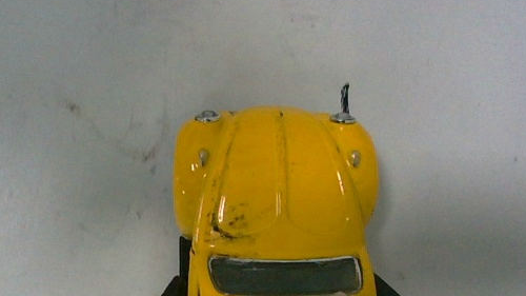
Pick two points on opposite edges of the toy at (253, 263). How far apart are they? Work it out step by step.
True span ≈ 3.5 cm
Edge pixels: (190, 264), (368, 262)
Span in the image = √((368 - 190)² + (264 - 262)²) = 178 px
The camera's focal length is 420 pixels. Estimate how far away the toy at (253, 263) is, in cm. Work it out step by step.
Depth = focal length · true span / span in the image = 420 · 3.5 / 178 = 8.3 cm
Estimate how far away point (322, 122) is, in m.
0.09
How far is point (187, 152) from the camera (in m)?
0.09
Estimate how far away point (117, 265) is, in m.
0.11
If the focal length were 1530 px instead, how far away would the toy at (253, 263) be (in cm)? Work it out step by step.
Depth = focal length · true span / span in the image = 1530 · 3.5 / 178 = 30.1 cm
